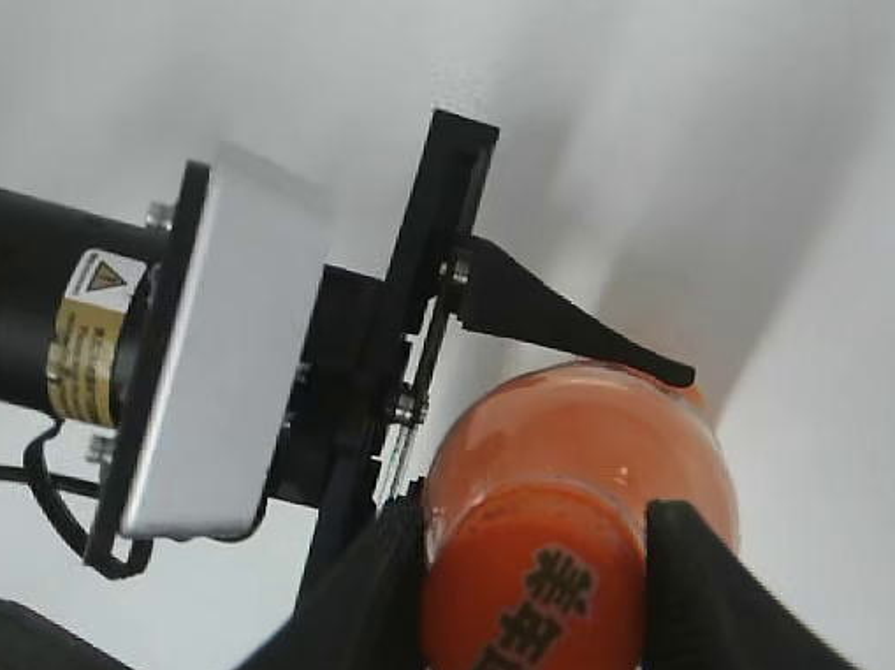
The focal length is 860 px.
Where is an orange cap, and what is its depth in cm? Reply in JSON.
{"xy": [533, 602], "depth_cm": 10.4}
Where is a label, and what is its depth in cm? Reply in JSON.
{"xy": [104, 280], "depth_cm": 21.3}
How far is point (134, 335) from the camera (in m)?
0.21
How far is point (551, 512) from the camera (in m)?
0.10
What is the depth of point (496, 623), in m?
0.10
